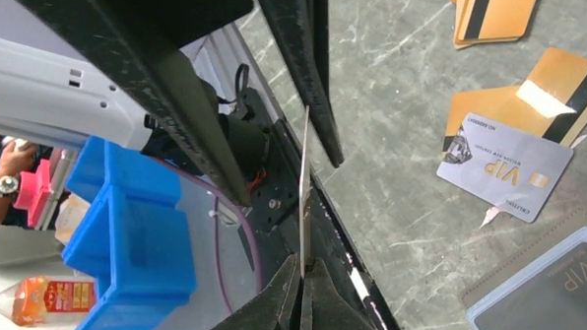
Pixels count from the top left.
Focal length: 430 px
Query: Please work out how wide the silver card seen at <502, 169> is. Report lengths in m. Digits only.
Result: 0.054
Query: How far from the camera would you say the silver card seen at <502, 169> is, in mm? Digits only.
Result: 302
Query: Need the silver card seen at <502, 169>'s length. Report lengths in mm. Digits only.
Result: 83
